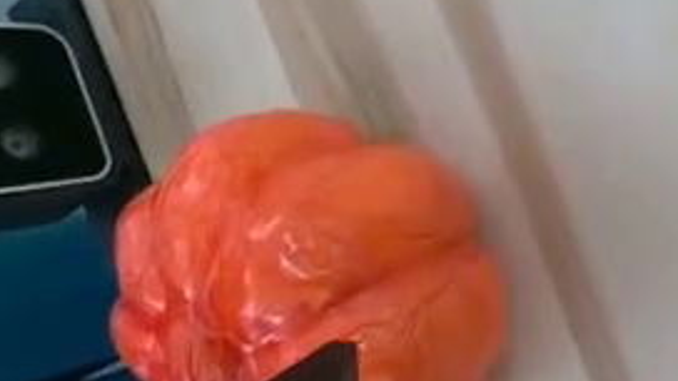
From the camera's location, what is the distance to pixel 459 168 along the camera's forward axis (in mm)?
172

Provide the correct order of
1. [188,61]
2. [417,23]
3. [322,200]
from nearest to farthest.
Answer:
[322,200] < [417,23] < [188,61]

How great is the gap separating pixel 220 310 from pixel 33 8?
0.444ft

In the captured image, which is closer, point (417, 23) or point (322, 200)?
point (322, 200)

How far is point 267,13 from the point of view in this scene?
198 mm

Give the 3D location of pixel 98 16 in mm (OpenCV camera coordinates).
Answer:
(-63, -47, 233)

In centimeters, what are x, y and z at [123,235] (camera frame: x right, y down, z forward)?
(-4.0, 0.9, 16.2)

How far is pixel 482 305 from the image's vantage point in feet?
0.459

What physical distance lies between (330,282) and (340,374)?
0.040m

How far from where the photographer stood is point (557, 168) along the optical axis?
0.521 ft

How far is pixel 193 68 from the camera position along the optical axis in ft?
0.705

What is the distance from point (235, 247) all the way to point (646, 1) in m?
0.086

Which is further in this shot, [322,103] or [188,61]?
[188,61]

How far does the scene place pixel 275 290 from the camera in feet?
0.436

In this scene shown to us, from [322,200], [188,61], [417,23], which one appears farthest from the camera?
[188,61]

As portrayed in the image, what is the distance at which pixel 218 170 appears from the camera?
0.147 meters

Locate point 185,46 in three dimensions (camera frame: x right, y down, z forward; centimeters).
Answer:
(-3.7, -3.6, 21.6)

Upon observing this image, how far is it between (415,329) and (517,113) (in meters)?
0.056

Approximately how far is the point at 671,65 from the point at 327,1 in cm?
8.0

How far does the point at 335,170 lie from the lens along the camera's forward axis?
141 mm

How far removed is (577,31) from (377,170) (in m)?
0.049

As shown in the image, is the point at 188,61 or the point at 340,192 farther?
the point at 188,61

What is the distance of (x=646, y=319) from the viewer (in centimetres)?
15.1
